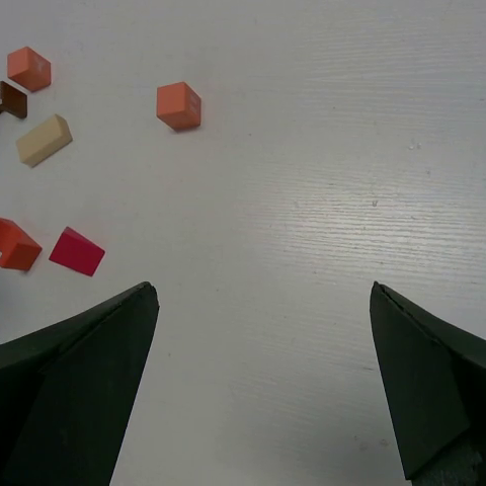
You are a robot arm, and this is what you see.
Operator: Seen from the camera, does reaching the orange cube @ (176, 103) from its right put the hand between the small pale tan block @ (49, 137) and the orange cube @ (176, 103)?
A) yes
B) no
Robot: B)
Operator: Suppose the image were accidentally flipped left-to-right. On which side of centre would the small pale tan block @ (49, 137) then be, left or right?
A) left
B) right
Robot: B)
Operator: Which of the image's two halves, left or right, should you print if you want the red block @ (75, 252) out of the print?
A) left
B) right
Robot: B)
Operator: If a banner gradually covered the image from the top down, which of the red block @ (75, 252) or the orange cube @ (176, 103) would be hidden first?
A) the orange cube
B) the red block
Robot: A)
